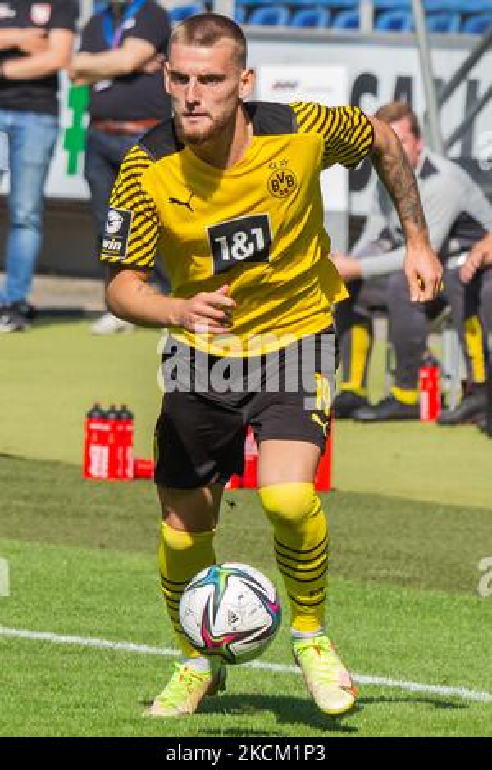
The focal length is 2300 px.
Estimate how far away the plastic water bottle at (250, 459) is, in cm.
1257.8
